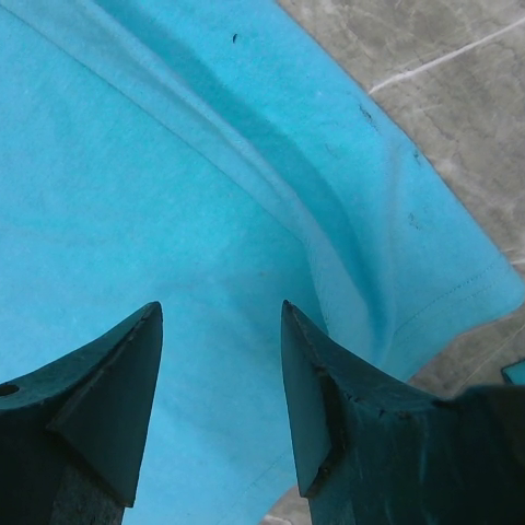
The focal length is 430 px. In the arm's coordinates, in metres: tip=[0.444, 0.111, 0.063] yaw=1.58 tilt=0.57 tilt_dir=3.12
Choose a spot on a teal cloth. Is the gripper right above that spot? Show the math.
Teal cloth: at (89, 159)
Where the gripper would land: (222, 270)
Offset right in the picture ~ -0.056 m
Offset up in the picture ~ 0.050 m
Picture right, in the arm's axes = (cos(yaw), sin(yaw)) = (cos(1.58), sin(1.58)) = (-0.009, 1.000)
Picture up, in the arm's axes = (-sin(yaw), cos(yaw)) = (-1.000, -0.009)
Move = offset right * picture right + offset up * picture up = -0.056 * (-0.009, 1.000) + 0.050 * (-1.000, -0.009) = (-0.049, -0.056) m
New position = tip + move = (0.444, 0.111) + (-0.049, -0.056) = (0.395, 0.055) m
Length of the move = sqrt((-0.049)**2 + (-0.056)**2) = 0.074 m
Lined up (within 0.02 m)? 0.074 >= 0.02, so no
